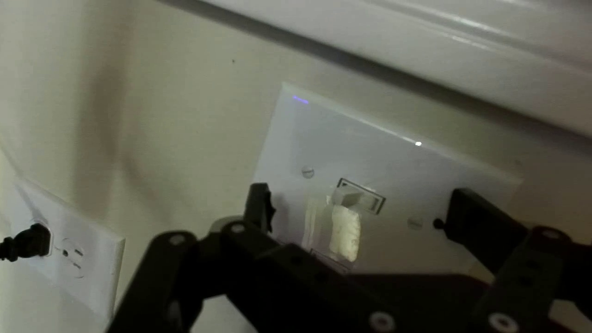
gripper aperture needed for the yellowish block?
1.6 centimeters
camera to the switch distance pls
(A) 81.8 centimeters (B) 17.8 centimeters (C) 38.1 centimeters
B
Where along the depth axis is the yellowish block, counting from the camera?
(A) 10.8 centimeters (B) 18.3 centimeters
B
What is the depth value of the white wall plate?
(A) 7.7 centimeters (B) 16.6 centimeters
B
